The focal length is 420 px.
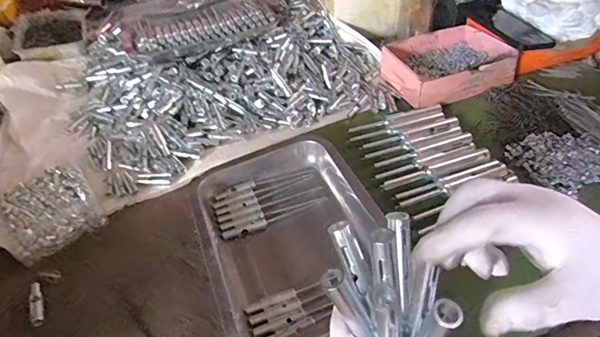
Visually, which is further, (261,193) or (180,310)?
(261,193)

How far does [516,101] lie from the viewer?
0.61 metres

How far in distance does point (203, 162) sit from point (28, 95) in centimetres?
36.3

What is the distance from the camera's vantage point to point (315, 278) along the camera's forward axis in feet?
1.49

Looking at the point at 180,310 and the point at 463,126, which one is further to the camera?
the point at 463,126

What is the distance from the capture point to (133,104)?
0.66m

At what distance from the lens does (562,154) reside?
0.53m

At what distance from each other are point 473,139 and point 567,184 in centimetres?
12.4

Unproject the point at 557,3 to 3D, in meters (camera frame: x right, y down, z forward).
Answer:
(0.412, -0.265, 0.640)

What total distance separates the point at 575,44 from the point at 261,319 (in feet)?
2.04

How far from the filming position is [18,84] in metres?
0.74

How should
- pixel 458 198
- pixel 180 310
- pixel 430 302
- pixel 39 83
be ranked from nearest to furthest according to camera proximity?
pixel 458 198, pixel 430 302, pixel 180 310, pixel 39 83

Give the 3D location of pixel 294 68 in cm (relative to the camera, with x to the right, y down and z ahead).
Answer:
(-0.8, -16.8, 70.0)

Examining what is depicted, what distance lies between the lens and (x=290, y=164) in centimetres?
56.6

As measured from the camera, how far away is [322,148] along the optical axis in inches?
21.86

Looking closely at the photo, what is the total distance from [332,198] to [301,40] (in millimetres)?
346

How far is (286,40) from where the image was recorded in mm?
723

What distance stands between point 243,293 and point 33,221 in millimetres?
278

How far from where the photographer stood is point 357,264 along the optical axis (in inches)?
12.92

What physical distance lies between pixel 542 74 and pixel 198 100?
0.55 m

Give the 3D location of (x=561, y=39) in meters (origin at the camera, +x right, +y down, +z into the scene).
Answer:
(0.423, -0.208, 0.650)

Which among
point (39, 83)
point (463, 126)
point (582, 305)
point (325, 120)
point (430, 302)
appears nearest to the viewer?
point (582, 305)

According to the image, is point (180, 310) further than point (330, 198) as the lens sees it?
No
